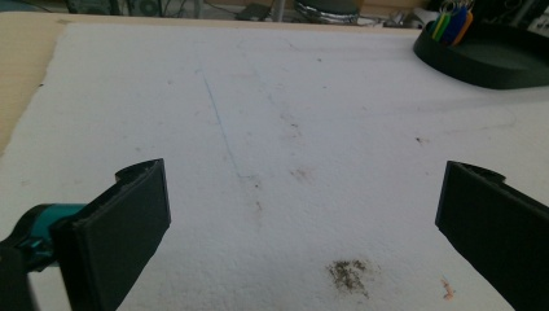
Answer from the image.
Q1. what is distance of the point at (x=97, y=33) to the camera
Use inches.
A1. From where the picture was taken, the point at (x=97, y=33) is about 11.9in away.

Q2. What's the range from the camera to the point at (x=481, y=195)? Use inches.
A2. The z-distance from the camera to the point at (x=481, y=195) is 3.1in.

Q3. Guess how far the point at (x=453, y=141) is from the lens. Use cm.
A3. The camera sees the point at (x=453, y=141) at a depth of 26.2cm.

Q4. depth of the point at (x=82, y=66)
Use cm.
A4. From the lens, the point at (x=82, y=66) is about 25.1cm away.

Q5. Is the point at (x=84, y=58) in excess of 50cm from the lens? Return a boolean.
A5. False

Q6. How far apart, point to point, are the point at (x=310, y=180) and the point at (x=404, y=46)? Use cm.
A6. A straight line from the point at (x=310, y=180) to the point at (x=404, y=46) would be 34.6cm long.

